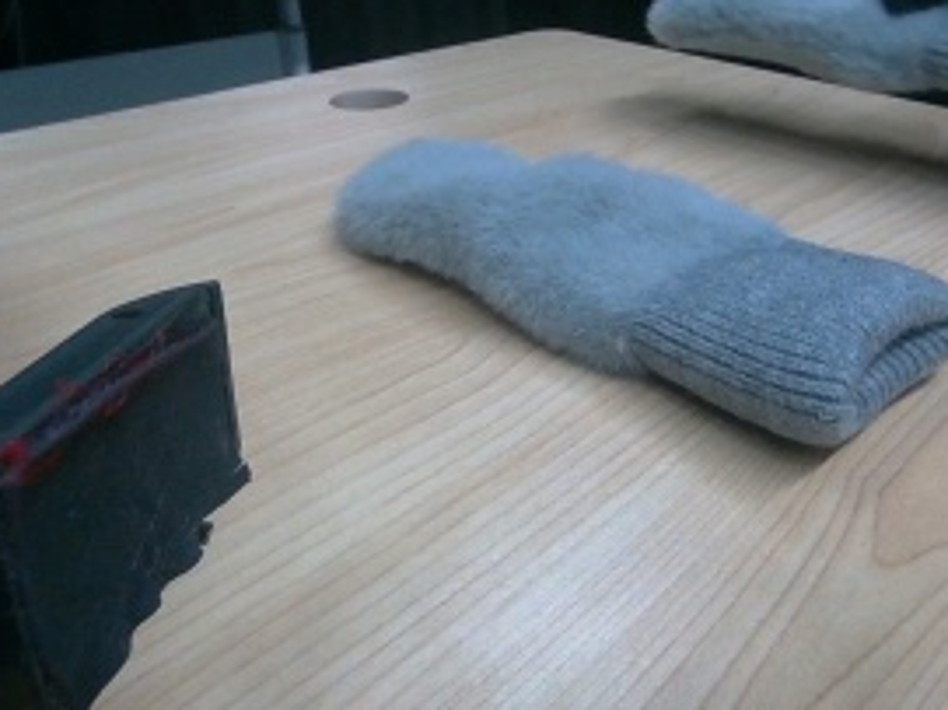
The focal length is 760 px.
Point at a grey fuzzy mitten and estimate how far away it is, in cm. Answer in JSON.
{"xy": [645, 278], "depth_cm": 22.7}
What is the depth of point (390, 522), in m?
0.175
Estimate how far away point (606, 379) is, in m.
0.225
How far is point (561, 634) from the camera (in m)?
0.150
